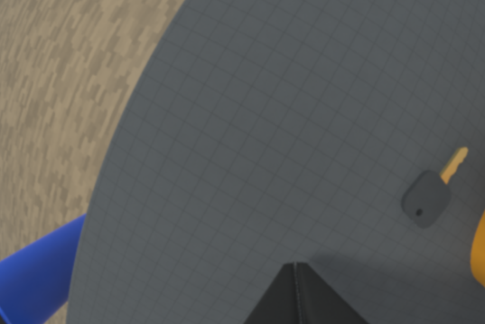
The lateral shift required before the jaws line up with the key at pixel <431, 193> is 0.067 m to the right.
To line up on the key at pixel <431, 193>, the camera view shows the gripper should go up.
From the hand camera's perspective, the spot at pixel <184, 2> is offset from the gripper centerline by 0.107 m up.
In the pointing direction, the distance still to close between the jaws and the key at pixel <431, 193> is 0.015 m.
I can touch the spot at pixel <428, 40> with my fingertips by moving 0.067 m to the right, 0.094 m up and 0.038 m forward.
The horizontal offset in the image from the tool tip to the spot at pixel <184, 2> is 0.050 m to the left.
